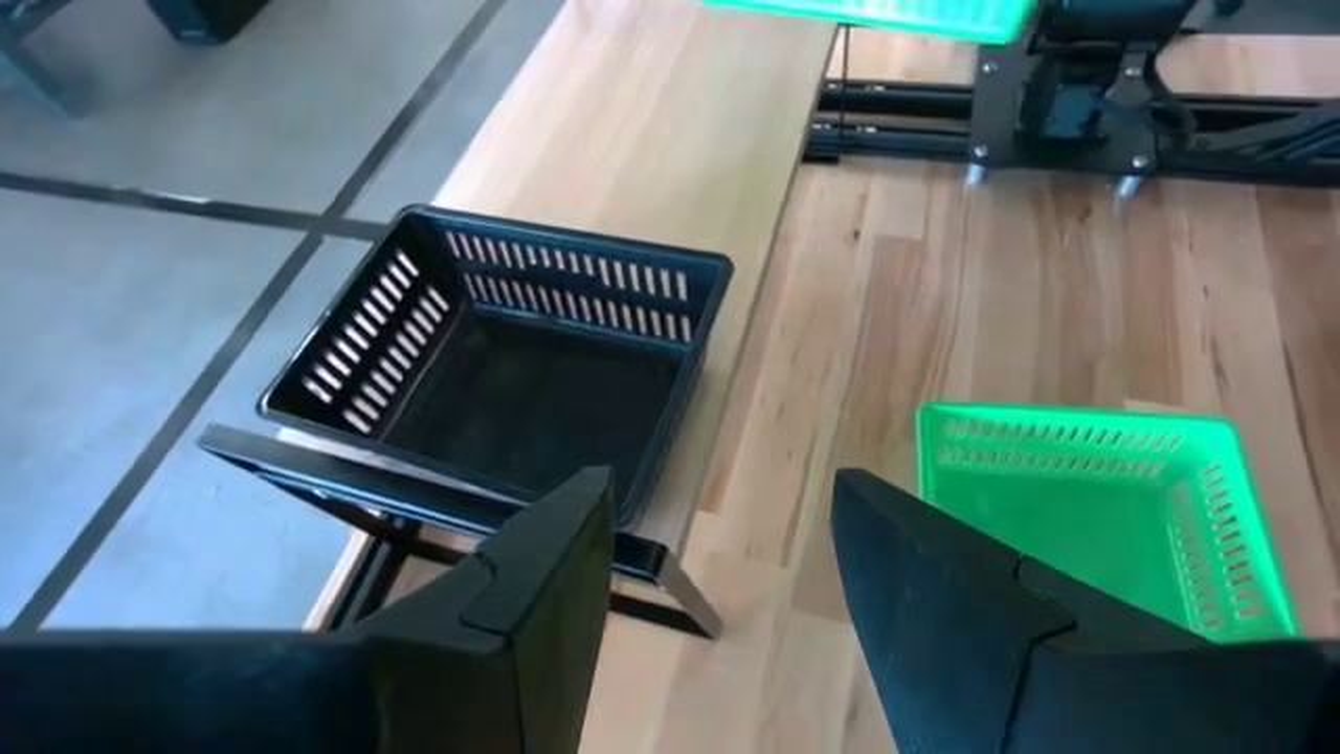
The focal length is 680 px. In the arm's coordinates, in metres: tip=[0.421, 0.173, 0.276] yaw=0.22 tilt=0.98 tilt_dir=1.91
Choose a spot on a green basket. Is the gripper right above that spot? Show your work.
Green basket: at (1110, 491)
Going straight down, the gripper lands at: (794, 747)
Offset right in the picture ≈ 0.190 m
Offset up in the picture ≈ 0.125 m
Picture right, in the arm's axes = (cos(yaw), sin(yaw)) = (cos(0.22), sin(0.22)) = (0.976, 0.218)
Picture up, in the arm's axes = (-sin(yaw), cos(yaw)) = (-0.218, 0.976)
Move = offset right · picture right + offset up · picture up = 0.190 · (0.976, 0.218) + 0.125 · (-0.218, 0.976) = (0.158, 0.163) m
Target = tip + move = (0.421, 0.173) + (0.158, 0.163) = (0.579, 0.336) m
Length of the move = √(0.158² + 0.163²) = 0.227 m
Lined up (within 0.02 m)? 0.227 ≥ 0.02, so no
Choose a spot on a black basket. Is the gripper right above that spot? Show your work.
Black basket: at (495, 363)
Going straight down, the gripper lands at: (794, 747)
Offset right in the picture ≈ -0.117 m
Offset up in the picture ≈ 0.139 m
Picture right, in the arm's axes = (cos(yaw), sin(yaw)) = (cos(0.22), sin(0.22)) = (0.976, 0.218)
Picture up, in the arm's axes = (-sin(yaw), cos(yaw)) = (-0.218, 0.976)
Move = offset right · picture right + offset up · picture up = -0.117 · (0.976, 0.218) + 0.139 · (-0.218, 0.976) = (-0.144, 0.110) m
Target = tip + move = (0.421, 0.173) + (-0.144, 0.110) = (0.277, 0.283) m
Length of the move = √((-0.144)² + 0.110²) = 0.181 m
Lined up (within 0.02 m)? 0.181 ≥ 0.02, so no
